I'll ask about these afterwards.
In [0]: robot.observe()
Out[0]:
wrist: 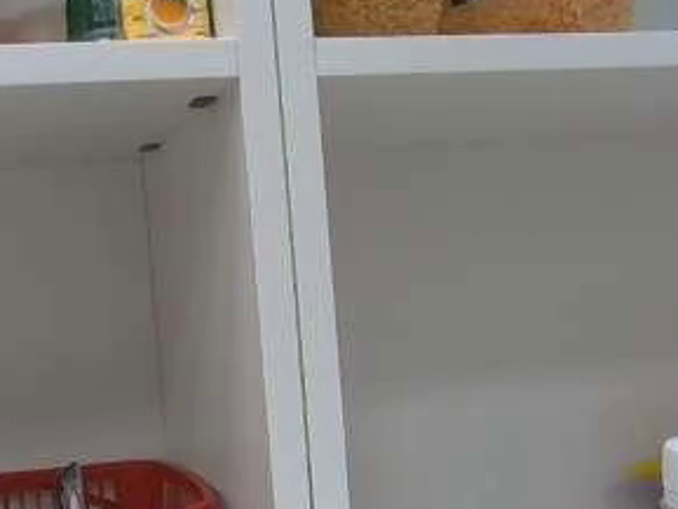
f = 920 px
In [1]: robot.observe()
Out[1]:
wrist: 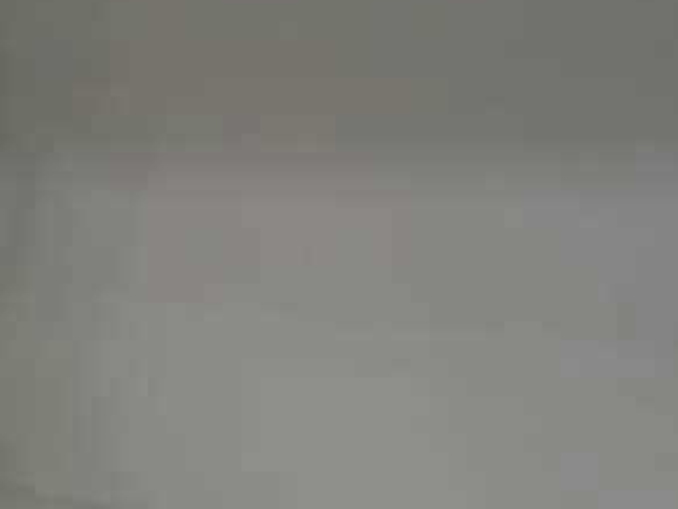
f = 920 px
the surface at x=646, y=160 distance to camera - 13.3 inches
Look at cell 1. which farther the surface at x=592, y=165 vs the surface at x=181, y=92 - The surface at x=181, y=92
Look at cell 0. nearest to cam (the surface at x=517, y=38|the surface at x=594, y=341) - The surface at x=517, y=38
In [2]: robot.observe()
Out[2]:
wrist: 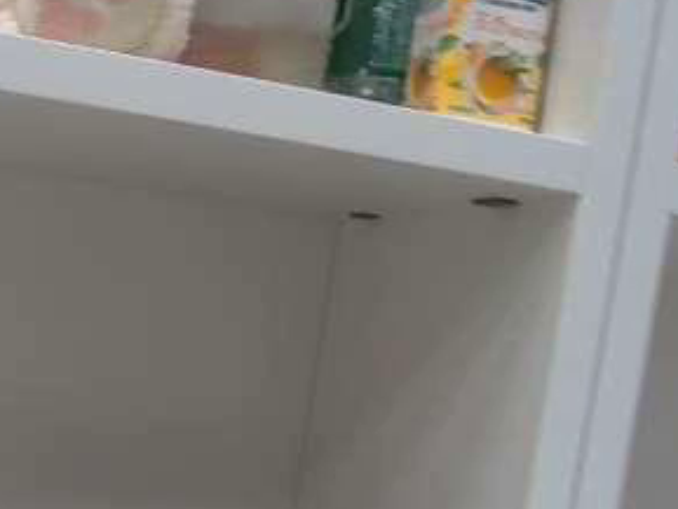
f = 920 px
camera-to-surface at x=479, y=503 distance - 14.4 inches
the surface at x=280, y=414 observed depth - 21.7 inches
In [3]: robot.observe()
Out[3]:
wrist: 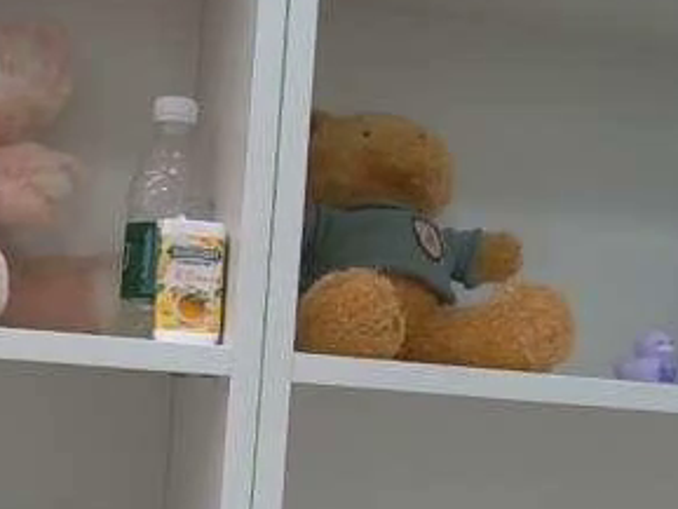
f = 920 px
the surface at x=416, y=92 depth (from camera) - 34.1 inches
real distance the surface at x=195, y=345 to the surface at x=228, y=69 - 8.5 inches
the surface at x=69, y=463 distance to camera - 28.7 inches
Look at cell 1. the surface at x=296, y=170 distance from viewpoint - 14.9 inches
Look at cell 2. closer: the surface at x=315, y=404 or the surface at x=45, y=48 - The surface at x=45, y=48
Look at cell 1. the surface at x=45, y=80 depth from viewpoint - 16.5 inches
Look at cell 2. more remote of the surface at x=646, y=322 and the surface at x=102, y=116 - The surface at x=646, y=322
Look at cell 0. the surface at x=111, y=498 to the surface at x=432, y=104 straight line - 12.9 inches
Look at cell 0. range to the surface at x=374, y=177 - 28.0 inches
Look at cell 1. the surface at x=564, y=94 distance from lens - 13.7 inches
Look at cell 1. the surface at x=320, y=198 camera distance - 14.8 inches
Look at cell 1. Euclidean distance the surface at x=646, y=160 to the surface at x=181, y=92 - 7.2 inches
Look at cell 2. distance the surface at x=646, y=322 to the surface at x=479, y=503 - 3.6 inches
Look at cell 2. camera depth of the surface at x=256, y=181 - 16.8 inches
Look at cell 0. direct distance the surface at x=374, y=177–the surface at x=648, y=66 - 9.5 inches
